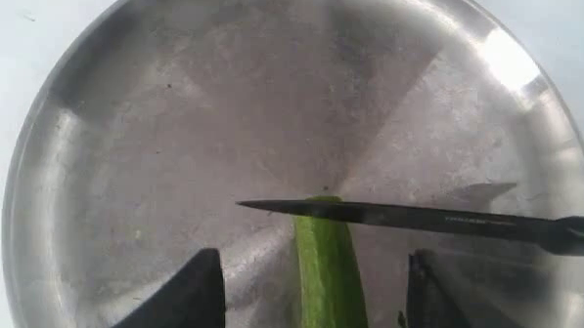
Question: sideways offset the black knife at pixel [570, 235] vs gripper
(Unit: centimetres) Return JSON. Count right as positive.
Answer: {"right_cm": 9.9}

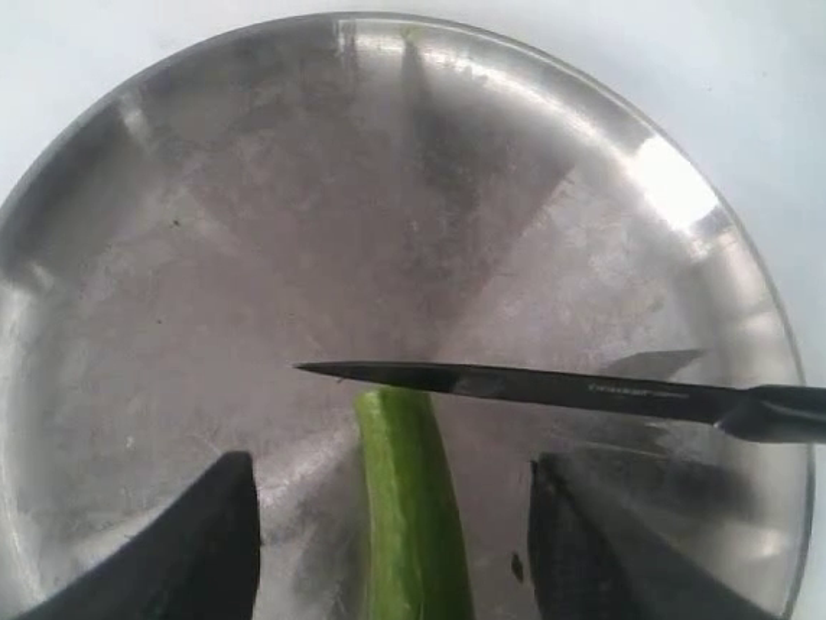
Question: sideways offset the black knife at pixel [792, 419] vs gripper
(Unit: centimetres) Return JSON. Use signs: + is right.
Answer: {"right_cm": 10.0}

